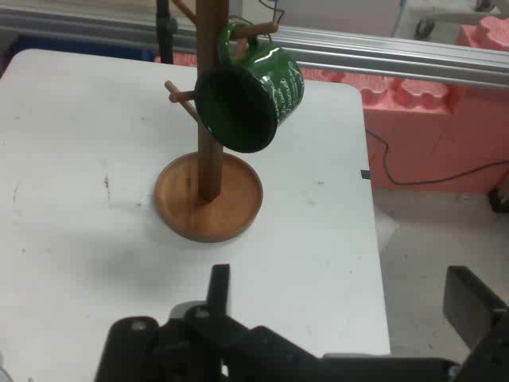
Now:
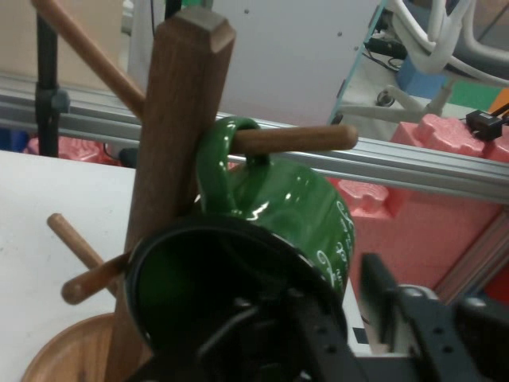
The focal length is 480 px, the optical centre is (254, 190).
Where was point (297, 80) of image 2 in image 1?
out of view
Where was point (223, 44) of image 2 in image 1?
out of view
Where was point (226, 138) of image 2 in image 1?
[228, 31]
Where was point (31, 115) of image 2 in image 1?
[154, 37]
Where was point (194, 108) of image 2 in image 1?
[213, 18]
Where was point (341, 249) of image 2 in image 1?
[284, 81]
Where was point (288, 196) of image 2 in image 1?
[262, 58]
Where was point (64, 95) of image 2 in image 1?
[174, 21]
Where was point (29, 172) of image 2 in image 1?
[155, 73]
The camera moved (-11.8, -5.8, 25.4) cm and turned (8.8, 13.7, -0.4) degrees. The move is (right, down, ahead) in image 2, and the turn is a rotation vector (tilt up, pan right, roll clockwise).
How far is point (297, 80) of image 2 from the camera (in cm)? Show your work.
Same point in image 1: out of view, so can't triangulate
Depth by eye ≈ 100.1 cm
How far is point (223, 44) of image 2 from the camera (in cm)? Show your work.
Same point in image 1: out of view, so can't triangulate
Depth by eye ≈ 16.7 cm
